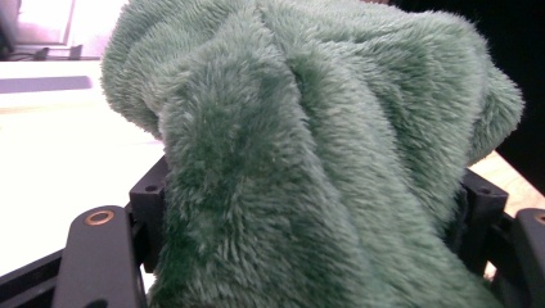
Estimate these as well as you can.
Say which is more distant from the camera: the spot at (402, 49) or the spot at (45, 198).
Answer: spot at (45, 198)
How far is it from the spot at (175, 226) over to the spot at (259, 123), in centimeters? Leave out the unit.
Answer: 3.2
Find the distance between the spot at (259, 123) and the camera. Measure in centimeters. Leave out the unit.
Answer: 6.4
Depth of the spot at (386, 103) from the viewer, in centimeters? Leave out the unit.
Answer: 6.7
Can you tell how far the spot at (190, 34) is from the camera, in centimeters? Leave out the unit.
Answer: 8.1
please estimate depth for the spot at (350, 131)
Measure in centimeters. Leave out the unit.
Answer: 6.2
